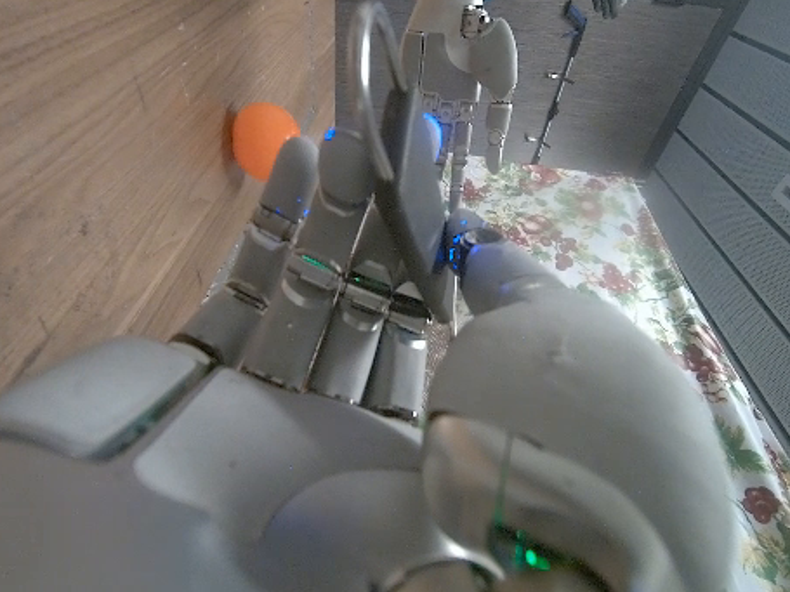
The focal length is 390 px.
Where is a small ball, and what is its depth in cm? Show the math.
Location: (266, 127)
Edges: (240, 164), (278, 108)
Size in the image = √((278 − 240)² + (164 − 108)²) = 68 px
Actual size ≈ 6.6 cm
Distance from the camera = focal length × actual size / size in the image = 390 × 6.6 / 68 = 37.9 cm
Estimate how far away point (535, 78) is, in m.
1.83
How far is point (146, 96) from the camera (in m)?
0.27
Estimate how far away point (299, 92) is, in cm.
63.1
